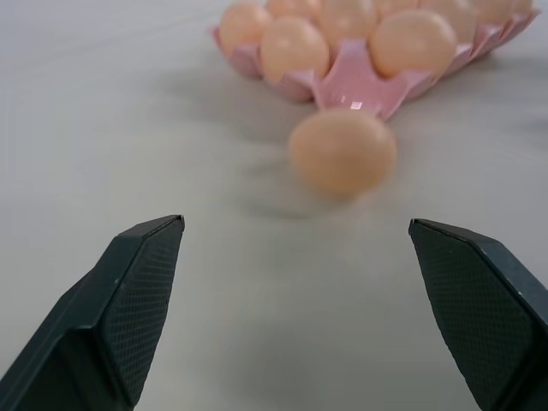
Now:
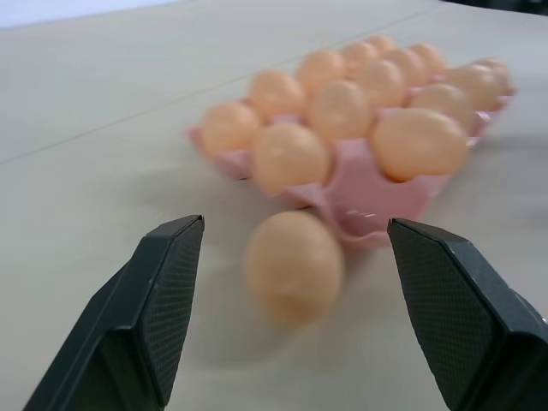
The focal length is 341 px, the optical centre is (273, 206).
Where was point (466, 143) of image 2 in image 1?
[456, 47]
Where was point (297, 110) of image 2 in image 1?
[310, 13]
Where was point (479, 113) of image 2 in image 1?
[484, 25]
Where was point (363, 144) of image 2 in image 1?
[362, 43]
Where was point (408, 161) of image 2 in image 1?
[398, 59]
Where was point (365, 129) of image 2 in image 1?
[367, 32]
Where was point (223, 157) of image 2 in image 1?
[238, 49]
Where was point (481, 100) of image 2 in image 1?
[492, 15]
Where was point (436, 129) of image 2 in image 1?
[428, 30]
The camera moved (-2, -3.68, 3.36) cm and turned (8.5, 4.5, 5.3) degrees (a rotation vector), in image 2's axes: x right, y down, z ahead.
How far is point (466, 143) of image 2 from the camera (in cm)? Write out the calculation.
Match in image 1: (456, 47)
Lens distortion: small
With the camera's turn undone = (456, 47) rotated by (-8.5, -4.5, -5.3) degrees = (402, 96)
Parallax in x = 402 − 466 = -64 px
Pixels from centre = 402 − 273 = 129 px
Depth = (focal length × move right − pixels from centre × move ahead) ÷ parallax = (341 × (-2) − 129 × 3.36) ÷ (-64) = (-682 − 433.44) ÷ (-64) = -1115.44 ÷ (-64) = 17.4 cm
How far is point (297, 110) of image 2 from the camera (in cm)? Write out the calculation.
Match in image 1: (310, 13)
Lens distortion: small
With the camera's turn undone = (310, 13) rotated by (-8.5, -4.5, -5.3) degrees = (267, 74)
Parallax in y = 74 − 110 = -36 px
Pixels from centre = 74 − 206 = -132 px
Depth = (focal length × move down − pixels from centre × move ahead) ÷ parallax = (341 × (-3.68) − (-132) × 3.36) ÷ (-36) = (-1254.88 − (-443.52)) ÷ (-36) = -811.36 ÷ (-36) = 22.5 cm
